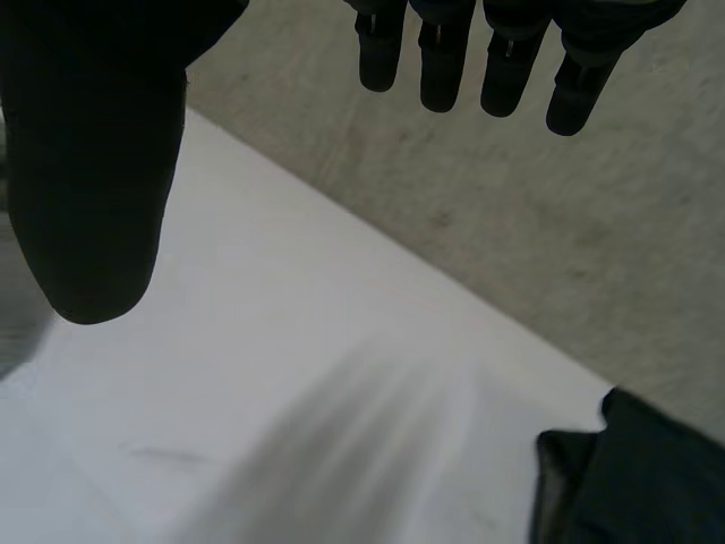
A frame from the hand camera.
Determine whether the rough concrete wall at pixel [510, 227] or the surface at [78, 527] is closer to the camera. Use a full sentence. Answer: Between the rough concrete wall at pixel [510, 227] and the surface at [78, 527], the one more in the foreground is the surface at [78, 527].
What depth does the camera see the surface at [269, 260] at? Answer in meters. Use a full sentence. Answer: Relative to the camera, the surface at [269, 260] sits at a depth of 0.475 meters.
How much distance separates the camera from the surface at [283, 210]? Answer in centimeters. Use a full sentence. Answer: Measured from the camera, the surface at [283, 210] is 60.3 centimeters away.
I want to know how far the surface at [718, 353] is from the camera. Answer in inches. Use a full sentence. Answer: The surface at [718, 353] sits 22.5 inches from the camera.
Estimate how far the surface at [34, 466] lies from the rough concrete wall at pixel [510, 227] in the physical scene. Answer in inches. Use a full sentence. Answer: The distance separating the rough concrete wall at pixel [510, 227] and the surface at [34, 466] is roughly 23.3 inches.
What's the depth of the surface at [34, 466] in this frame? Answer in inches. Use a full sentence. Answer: The surface at [34, 466] appears at a camera distance of 8.7 inches.
